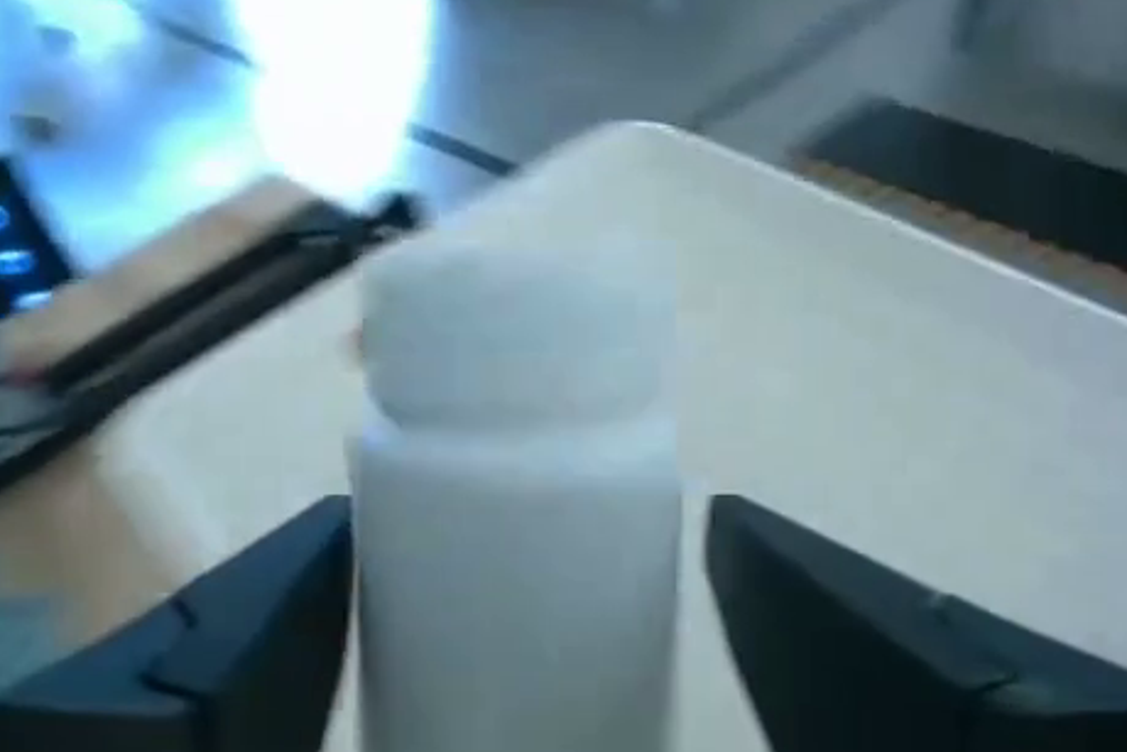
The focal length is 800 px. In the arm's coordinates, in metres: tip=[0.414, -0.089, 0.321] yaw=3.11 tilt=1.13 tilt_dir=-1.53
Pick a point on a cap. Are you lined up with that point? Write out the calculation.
Cap: pixel (518, 334)
Going straight down, the gripper lands at: (553, 543)
Offset right in the picture ≈ 0.000 m
Offset up in the picture ≈ 0.004 m
Picture right, in the arm's axes = (cos(yaw), sin(yaw)) = (cos(3.11), sin(3.11)) = (-1.000, 0.032)
Picture up, in the arm's axes = (-sin(yaw), cos(yaw)) = (-0.032, -1.000)
Move = offset right * picture right + offset up * picture up = 0.000 * (-1.000, 0.032) + 0.004 * (-0.032, -1.000) = (0.000, -0.004) m
Target = tip + move = (0.414, -0.089) + (0.000, -0.004) = (0.414, -0.093) m
Distance to move = sqrt(0.000^2 + (-0.004)^2) = 0.004 m
Lined up (within 0.02 m)? 0.004 < 0.02, so yes
